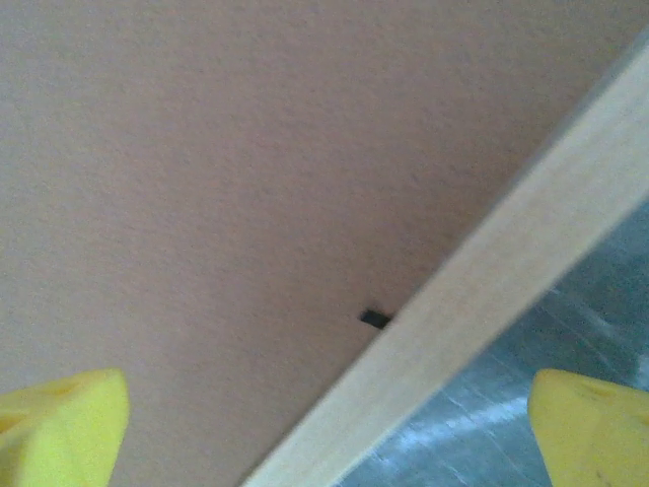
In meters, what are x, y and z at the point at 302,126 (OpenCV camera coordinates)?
(-0.008, -0.034, 0.120)

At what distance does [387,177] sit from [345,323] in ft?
0.158

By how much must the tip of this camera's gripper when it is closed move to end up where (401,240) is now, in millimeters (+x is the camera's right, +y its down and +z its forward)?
(21, -35, 22)

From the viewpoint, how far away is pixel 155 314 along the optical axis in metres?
0.158

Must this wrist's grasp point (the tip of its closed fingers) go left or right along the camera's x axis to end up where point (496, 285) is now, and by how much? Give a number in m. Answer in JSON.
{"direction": "right", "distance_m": 0.043}

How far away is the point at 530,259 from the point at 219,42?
11.1cm

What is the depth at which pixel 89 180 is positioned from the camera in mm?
158

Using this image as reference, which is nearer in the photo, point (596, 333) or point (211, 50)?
point (596, 333)

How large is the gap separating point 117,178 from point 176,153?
0.104ft

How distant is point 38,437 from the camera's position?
66 mm

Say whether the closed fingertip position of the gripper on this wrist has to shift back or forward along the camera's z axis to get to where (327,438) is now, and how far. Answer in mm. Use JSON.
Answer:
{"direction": "forward", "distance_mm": 30}

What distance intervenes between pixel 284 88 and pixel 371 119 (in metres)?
0.029

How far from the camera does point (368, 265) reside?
12.1 cm

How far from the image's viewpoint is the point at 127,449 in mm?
182

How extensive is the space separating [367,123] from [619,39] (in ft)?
0.199

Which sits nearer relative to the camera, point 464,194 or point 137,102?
point 464,194

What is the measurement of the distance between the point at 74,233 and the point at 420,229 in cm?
14.5

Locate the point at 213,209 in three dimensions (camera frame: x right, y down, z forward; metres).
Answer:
(-0.040, -0.011, 0.138)

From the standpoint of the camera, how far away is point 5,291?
19.3cm

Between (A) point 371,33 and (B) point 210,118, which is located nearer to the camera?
(A) point 371,33

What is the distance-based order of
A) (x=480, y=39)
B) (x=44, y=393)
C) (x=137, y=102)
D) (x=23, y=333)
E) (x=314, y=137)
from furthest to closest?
(x=23, y=333), (x=137, y=102), (x=314, y=137), (x=480, y=39), (x=44, y=393)

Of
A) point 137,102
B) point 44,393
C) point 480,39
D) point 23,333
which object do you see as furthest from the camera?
point 23,333

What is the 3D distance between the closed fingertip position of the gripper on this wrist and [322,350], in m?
0.039

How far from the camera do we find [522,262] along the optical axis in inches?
3.88

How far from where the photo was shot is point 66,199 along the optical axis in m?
0.165

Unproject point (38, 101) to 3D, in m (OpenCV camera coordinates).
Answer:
(-0.118, -0.056, 0.160)

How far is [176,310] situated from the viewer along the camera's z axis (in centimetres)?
15.4
